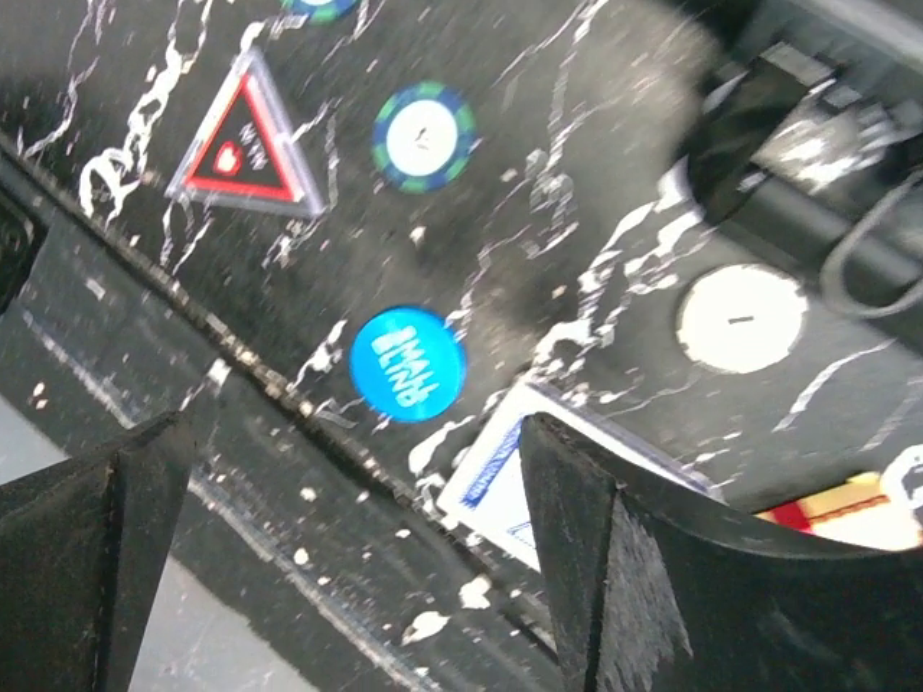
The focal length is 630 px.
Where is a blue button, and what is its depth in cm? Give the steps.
Pixel: (407, 353)
Endpoints: (376, 318), (439, 412)
Apparent span = √((439 − 376)² + (412 − 318)²) = 113 px
Real span ≈ 4.9 cm
Distance = focal length × real span ÷ apparent span = 630 × 4.9 ÷ 113 = 27.3 cm
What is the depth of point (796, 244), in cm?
20.0
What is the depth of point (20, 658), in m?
0.080
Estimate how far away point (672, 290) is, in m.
0.234
